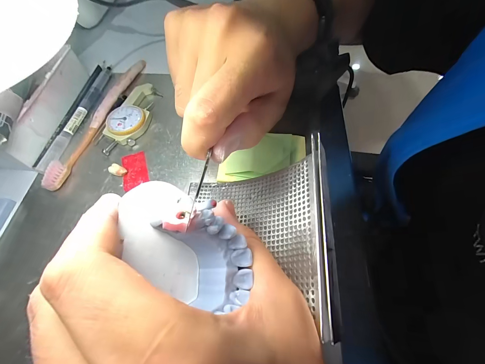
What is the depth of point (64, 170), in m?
0.23
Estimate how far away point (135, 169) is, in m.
0.21
